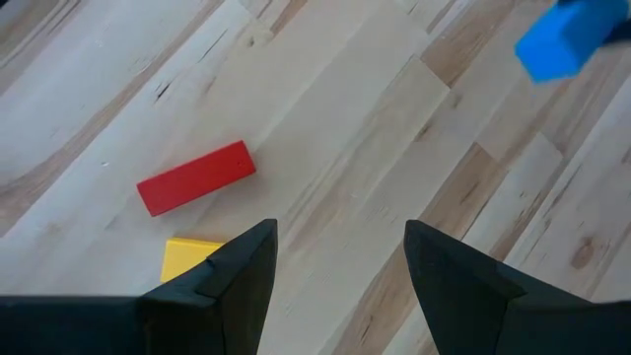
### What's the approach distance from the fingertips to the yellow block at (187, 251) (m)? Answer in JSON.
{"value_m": 0.089}

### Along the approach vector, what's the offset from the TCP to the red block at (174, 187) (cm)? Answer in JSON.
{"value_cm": 10.2}

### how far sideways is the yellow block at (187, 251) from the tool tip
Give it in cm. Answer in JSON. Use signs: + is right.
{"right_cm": -9.8}

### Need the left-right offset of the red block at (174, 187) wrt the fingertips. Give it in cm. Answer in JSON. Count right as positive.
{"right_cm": -10.7}

